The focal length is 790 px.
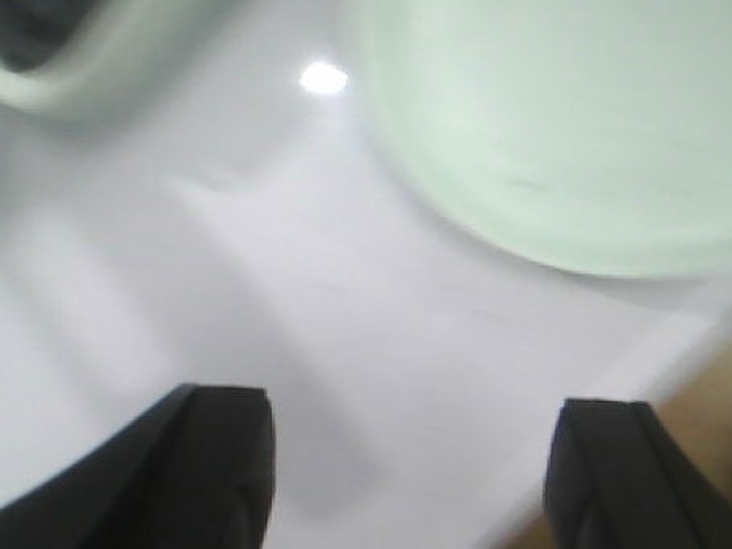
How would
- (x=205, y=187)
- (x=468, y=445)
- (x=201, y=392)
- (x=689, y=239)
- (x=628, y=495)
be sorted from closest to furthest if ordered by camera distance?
(x=628, y=495), (x=201, y=392), (x=689, y=239), (x=468, y=445), (x=205, y=187)

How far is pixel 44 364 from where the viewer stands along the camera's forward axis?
31.5 cm

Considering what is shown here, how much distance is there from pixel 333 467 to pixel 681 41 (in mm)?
171

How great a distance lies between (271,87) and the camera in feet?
0.918

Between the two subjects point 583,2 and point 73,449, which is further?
point 73,449

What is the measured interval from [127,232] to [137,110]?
0.046 metres

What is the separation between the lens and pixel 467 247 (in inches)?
9.81

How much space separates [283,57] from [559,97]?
99 millimetres

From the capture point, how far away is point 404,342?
0.256 m

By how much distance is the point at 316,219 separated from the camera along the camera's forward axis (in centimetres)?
27.1

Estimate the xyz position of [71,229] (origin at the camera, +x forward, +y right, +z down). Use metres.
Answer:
(0.313, -0.113, -0.017)

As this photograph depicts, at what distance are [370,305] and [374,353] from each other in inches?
0.63

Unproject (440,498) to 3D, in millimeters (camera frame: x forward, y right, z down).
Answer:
(250, 24, 71)

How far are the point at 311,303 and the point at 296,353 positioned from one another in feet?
0.059

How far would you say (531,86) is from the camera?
238mm

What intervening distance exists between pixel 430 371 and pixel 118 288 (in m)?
0.127

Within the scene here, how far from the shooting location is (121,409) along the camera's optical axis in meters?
0.299

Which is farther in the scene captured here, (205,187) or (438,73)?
(205,187)

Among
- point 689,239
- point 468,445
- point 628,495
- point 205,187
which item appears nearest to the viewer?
point 628,495

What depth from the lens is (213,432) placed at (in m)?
0.104

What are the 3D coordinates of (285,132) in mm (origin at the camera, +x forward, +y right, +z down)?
(277, -28, -49)

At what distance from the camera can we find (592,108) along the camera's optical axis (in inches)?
9.06

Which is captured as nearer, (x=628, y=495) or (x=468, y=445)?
(x=628, y=495)
